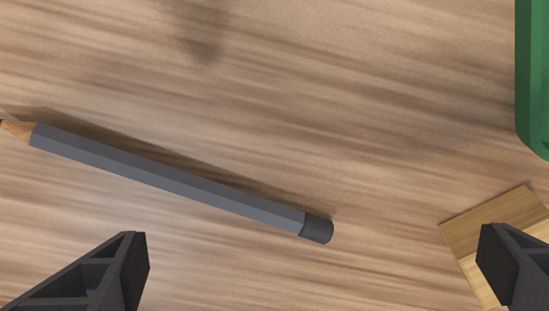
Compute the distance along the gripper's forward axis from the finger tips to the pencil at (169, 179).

4.6 cm

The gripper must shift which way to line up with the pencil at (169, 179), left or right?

Left

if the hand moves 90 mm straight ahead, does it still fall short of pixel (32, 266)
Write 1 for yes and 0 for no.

0

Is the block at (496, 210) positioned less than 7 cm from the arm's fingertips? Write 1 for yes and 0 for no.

0

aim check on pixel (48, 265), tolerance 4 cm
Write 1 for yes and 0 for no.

0

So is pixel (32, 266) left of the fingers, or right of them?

Left

